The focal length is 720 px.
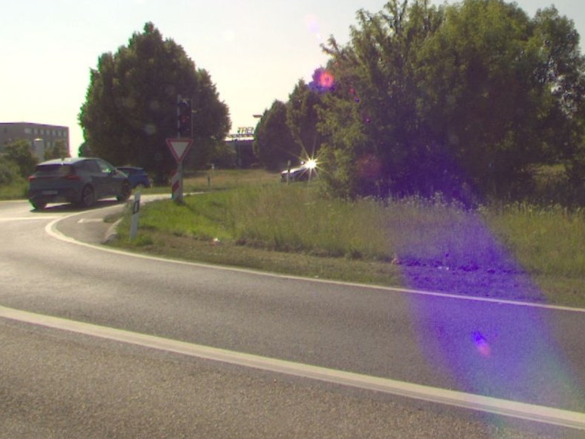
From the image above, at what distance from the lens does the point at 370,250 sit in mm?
12458

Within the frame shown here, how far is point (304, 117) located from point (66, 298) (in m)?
44.8

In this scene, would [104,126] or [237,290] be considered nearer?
[237,290]

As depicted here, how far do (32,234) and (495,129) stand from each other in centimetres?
1500

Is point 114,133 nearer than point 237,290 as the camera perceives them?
No

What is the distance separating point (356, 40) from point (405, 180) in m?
4.97

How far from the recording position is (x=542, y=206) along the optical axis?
17.7m

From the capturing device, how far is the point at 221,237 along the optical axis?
51.9 ft

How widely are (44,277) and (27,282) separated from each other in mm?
410

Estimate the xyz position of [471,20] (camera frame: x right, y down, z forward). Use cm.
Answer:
(555, -594, 2156)

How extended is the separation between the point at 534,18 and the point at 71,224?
2074 cm

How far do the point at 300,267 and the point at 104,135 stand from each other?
3945cm

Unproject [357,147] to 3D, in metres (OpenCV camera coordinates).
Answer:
(2.16, -2.27, 23.76)

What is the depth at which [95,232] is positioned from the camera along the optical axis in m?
16.8

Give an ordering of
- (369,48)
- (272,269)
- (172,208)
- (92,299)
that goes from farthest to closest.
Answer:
(369,48)
(172,208)
(272,269)
(92,299)

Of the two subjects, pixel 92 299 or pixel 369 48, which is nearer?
pixel 92 299

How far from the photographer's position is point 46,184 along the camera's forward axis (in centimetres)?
2343

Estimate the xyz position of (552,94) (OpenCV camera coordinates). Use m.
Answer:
(10.68, -4.89, 28.36)

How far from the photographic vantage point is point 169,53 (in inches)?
1942

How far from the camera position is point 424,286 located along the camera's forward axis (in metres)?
9.11

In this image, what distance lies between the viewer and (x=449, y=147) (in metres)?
22.2

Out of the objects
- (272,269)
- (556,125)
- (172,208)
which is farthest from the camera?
(556,125)

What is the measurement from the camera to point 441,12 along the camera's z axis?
80.0 ft
